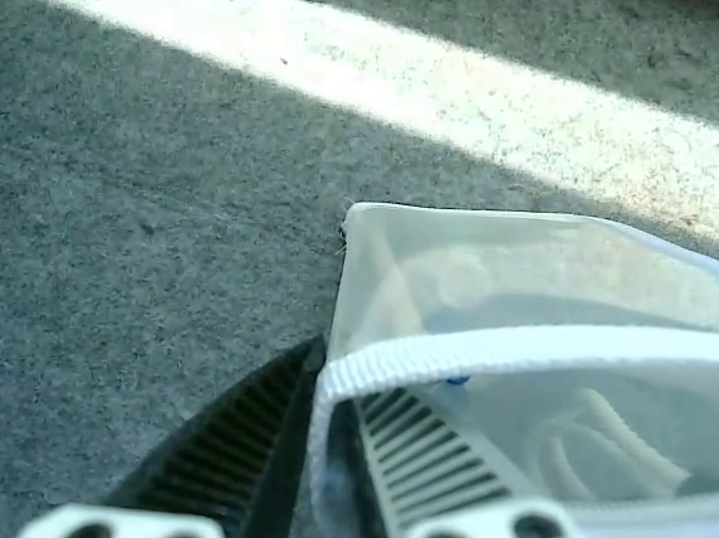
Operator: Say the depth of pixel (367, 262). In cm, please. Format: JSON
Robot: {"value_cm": 27.8}
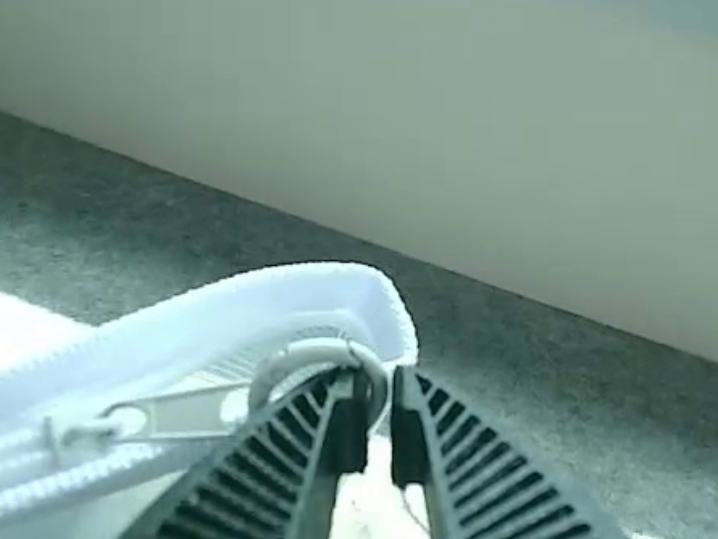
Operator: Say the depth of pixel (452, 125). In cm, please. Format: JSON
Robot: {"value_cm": 45.8}
